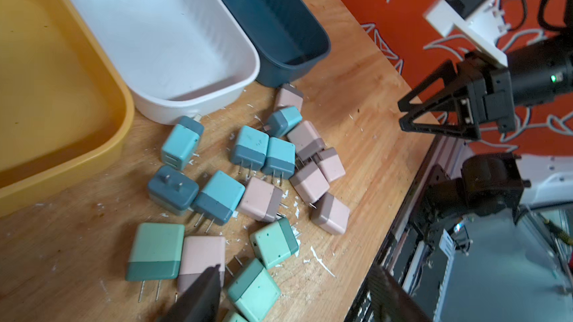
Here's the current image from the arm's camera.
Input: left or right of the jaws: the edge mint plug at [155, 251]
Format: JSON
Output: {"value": "left"}
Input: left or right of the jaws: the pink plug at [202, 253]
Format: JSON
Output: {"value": "left"}
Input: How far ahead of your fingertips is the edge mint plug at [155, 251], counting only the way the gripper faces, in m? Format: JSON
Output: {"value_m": 0.079}
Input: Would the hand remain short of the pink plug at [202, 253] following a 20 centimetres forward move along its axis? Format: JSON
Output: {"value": false}
